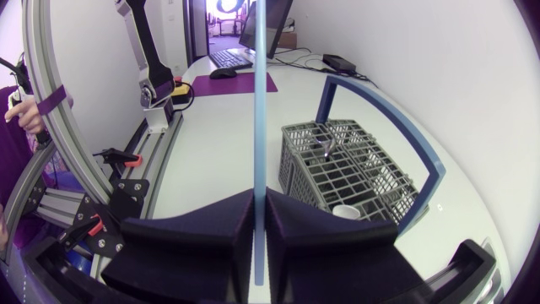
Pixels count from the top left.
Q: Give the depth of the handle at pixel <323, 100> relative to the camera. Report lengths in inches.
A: 11.2 in.
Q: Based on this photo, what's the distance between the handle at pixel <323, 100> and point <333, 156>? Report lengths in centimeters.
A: 9.0 cm.
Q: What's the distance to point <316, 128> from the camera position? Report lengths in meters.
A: 0.303 m.
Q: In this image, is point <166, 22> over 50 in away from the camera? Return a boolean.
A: True
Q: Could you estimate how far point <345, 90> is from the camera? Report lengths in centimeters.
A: 76.4 cm.
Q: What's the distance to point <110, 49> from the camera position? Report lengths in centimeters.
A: 117.1 cm.
